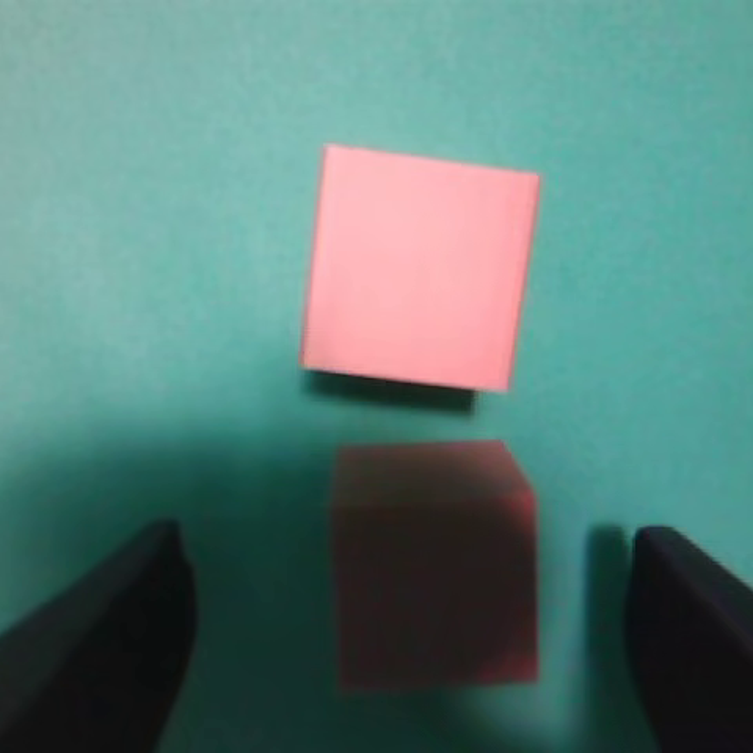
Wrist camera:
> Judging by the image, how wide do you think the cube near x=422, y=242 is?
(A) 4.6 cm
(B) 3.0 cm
(B)
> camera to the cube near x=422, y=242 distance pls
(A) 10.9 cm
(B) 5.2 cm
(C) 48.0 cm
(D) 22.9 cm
(A)
